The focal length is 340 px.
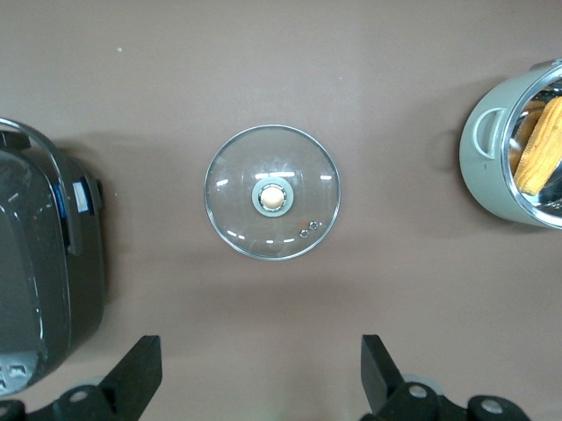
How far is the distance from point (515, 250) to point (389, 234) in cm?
23.5

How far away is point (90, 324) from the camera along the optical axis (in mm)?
539

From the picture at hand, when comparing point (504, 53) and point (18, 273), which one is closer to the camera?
point (18, 273)

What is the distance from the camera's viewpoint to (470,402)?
0.10 m

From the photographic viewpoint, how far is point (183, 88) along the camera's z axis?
1.901 feet

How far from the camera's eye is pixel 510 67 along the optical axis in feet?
1.89

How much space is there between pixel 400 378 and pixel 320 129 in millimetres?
517

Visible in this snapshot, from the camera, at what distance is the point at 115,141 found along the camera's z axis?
1.939 ft

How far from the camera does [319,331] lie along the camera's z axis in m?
0.64

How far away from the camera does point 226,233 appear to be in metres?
0.61

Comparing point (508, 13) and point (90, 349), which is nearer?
point (508, 13)

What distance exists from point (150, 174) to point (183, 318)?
0.27 m

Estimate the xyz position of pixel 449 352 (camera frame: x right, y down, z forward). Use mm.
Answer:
(316, 263, 645)

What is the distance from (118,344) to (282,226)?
386mm

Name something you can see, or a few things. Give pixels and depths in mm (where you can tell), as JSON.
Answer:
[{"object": "corn", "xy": [537, 145], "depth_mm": 534}, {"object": "pot", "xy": [514, 145]}, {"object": "cooker", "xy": [39, 273], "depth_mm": 439}, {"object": "lid", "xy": [273, 194], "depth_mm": 544}]

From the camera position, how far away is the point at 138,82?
0.58 meters

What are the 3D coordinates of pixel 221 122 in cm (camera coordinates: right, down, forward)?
(-10.7, -15.9, 58.8)
